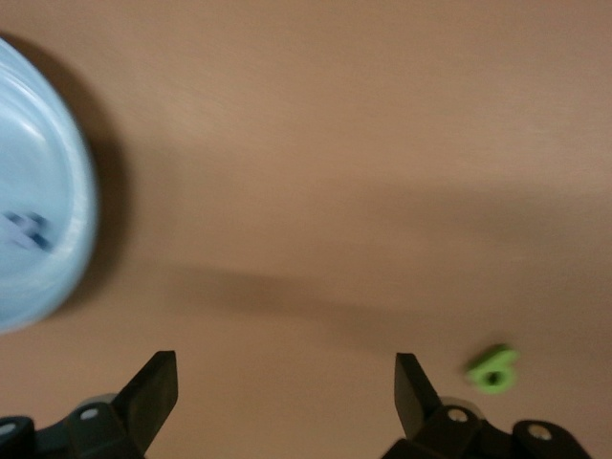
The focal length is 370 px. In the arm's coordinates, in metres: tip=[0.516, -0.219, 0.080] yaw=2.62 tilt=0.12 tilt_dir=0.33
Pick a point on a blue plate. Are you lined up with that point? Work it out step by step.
Blue plate: pixel (48, 184)
Where the gripper would land: (304, 302)
Error right in the picture ≈ -0.167 m
Error up in the picture ≈ 0.082 m
Picture right, in the arm's axes = (cos(yaw), sin(yaw)) = (cos(2.62), sin(2.62)) = (-0.867, 0.498)
Picture up, in the arm's axes = (-sin(yaw), cos(yaw)) = (-0.498, -0.867)
Move = error right × picture right + error up × picture up = -0.167 × (-0.867, 0.498) + 0.082 × (-0.498, -0.867) = (0.104, -0.154) m
New position = tip + move = (0.516, -0.219) + (0.104, -0.154) = (0.620, -0.373) m
Distance to move = √(0.104² + (-0.154)²) = 0.186 m
Lined up (within 0.02 m)? 0.186 ≥ 0.02, so no
